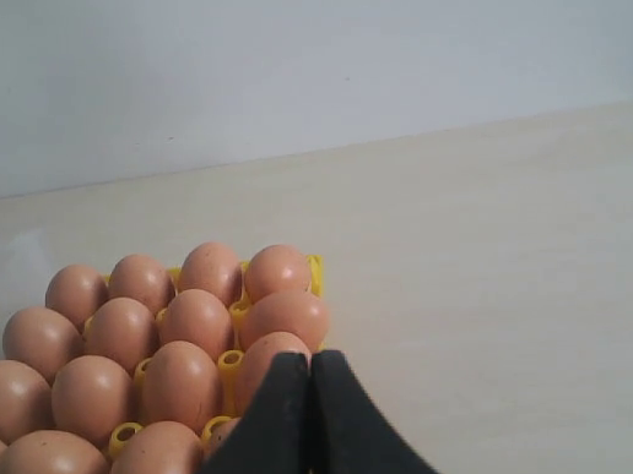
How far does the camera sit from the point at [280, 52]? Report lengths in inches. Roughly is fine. Approximately 25 inches.
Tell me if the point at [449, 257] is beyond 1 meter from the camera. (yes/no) no
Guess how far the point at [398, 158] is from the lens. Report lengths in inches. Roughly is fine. The camera is 26 inches from the point at [398, 158].
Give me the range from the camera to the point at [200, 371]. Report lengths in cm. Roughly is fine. That's 31 centimeters.
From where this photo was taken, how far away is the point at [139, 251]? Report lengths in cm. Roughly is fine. About 55 centimeters.
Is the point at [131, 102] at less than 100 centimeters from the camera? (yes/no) yes
